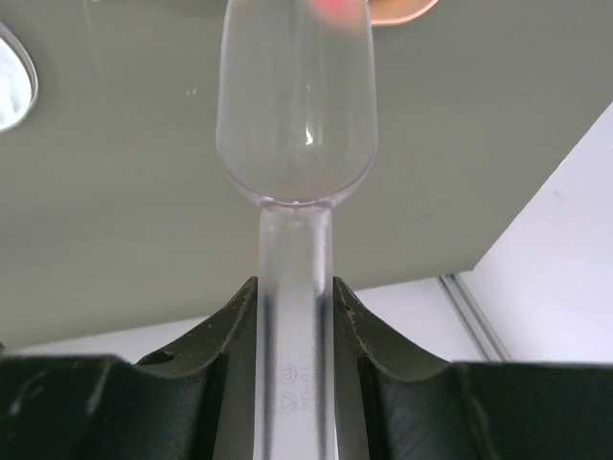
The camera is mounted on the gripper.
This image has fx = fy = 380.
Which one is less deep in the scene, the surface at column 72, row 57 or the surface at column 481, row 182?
surface at column 72, row 57
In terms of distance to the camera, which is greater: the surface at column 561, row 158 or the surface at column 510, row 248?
surface at column 510, row 248
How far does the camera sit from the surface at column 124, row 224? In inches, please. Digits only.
14.2
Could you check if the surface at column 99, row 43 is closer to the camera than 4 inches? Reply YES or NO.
NO
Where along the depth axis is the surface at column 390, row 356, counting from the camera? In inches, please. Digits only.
2.9
